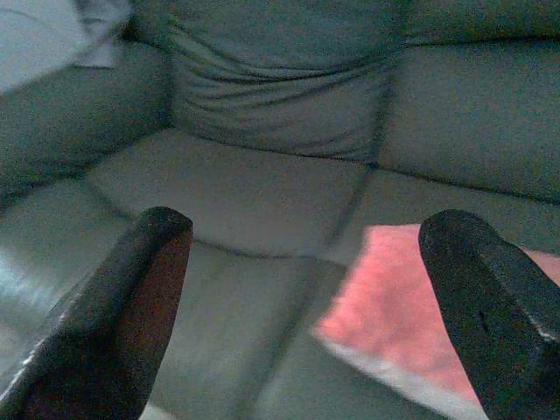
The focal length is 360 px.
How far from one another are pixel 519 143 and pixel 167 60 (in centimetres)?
78.5

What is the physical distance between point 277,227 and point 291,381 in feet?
0.81

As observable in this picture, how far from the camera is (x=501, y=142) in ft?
2.00

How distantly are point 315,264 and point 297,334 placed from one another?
4.60 inches

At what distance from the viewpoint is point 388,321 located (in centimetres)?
34.1

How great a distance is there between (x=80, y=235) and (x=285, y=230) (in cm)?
33.5

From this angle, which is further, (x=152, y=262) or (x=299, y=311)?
(x=299, y=311)

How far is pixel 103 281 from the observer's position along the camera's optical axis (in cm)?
6.4

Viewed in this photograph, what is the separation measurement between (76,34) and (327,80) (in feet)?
1.87

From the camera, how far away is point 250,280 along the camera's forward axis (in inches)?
19.42

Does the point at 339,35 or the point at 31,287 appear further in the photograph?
the point at 339,35

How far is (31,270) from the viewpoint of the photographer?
527mm

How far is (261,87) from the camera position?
0.73m

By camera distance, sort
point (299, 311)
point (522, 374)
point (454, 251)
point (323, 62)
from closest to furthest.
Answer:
point (522, 374), point (454, 251), point (299, 311), point (323, 62)

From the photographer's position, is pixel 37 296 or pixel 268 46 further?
pixel 268 46

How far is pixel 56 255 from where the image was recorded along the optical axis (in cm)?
54.0

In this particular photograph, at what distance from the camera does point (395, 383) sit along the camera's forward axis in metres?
0.34

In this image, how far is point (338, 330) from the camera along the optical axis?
1.106ft

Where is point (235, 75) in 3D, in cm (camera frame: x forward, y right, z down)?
(73.6, -10.0, -27.7)

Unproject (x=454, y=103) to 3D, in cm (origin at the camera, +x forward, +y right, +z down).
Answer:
(63.3, 30.8, -18.8)

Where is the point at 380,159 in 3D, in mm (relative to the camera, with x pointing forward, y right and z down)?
(722, 197, -99)

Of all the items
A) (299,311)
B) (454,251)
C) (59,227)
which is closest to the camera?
(454,251)

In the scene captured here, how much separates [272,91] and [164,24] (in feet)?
1.10
